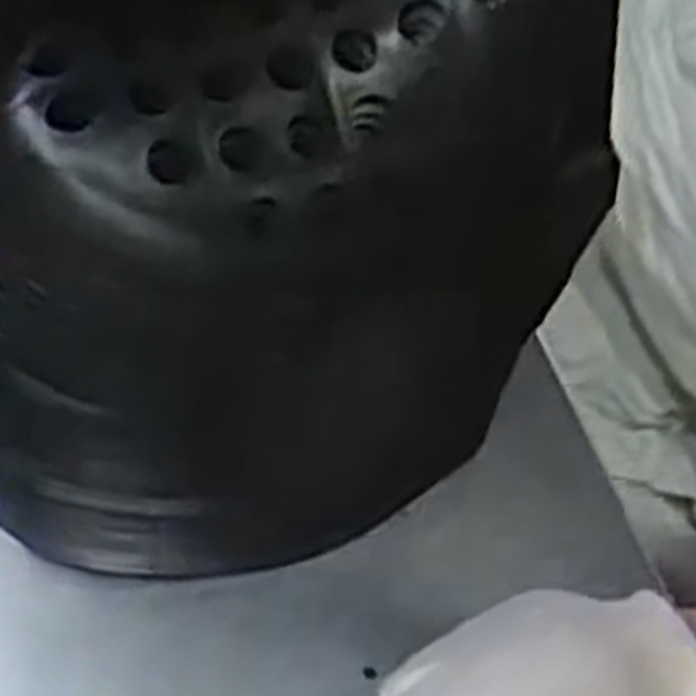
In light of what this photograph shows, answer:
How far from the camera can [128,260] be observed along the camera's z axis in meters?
0.331

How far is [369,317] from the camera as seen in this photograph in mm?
367

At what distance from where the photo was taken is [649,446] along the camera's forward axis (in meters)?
0.698

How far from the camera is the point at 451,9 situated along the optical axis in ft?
1.134

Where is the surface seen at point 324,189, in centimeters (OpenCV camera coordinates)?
(-0.6, -3.7, 33.4)

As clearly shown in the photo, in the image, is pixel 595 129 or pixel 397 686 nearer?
pixel 595 129

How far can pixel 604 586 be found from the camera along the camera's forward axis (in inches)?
17.90

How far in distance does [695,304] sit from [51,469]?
1.103 feet

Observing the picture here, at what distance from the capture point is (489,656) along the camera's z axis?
1.333 feet

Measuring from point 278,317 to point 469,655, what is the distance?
0.395 ft

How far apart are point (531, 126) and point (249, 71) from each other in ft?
0.234

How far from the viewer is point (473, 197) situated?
0.358 meters

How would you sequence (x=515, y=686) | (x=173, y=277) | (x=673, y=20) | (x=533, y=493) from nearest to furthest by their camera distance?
(x=173, y=277), (x=515, y=686), (x=533, y=493), (x=673, y=20)

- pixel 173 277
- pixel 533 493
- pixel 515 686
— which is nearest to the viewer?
pixel 173 277

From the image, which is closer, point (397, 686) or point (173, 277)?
point (173, 277)

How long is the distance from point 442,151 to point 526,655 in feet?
0.483

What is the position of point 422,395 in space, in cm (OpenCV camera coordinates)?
(2.1, 1.4, 40.7)

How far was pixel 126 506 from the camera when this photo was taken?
0.409 metres

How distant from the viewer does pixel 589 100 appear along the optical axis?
0.360 m

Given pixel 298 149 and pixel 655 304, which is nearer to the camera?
pixel 298 149

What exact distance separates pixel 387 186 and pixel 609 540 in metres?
0.181

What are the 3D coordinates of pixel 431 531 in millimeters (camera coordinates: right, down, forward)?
(27, 60, 466)

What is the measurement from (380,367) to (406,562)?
3.62 inches
